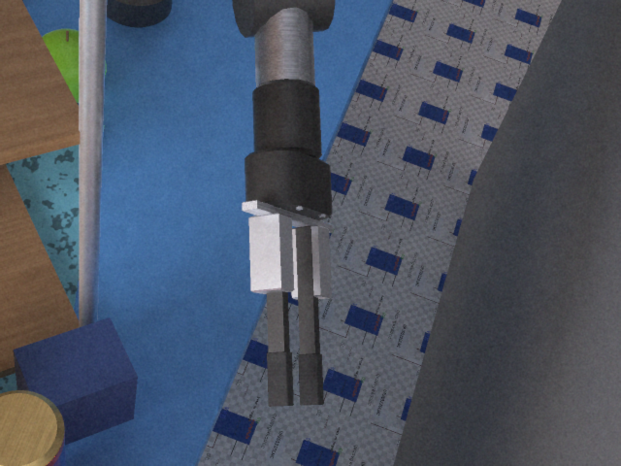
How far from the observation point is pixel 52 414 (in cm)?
56.6

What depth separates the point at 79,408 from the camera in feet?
2.170

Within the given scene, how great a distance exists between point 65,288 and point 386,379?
1.115 metres

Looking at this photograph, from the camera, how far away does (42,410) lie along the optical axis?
566mm

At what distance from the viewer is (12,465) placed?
0.543 m

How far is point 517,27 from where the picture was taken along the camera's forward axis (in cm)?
250.0

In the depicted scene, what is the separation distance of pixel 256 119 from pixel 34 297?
8.86 inches

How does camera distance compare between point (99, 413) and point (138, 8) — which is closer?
point (99, 413)

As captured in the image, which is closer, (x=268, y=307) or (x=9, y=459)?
(x=9, y=459)

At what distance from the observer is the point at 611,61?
1098 mm

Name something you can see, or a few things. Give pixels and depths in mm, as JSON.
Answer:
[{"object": "block", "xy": [81, 378], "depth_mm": 659}]

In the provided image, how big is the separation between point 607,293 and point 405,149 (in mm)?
1420

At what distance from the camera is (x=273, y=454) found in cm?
168.2

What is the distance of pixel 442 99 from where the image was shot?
2290mm

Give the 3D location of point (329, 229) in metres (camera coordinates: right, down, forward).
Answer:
(0.014, -0.002, 0.724)

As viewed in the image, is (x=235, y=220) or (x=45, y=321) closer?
(x=45, y=321)

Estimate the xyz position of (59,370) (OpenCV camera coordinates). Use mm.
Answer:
(-167, 92, 659)

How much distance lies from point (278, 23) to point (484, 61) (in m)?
1.789
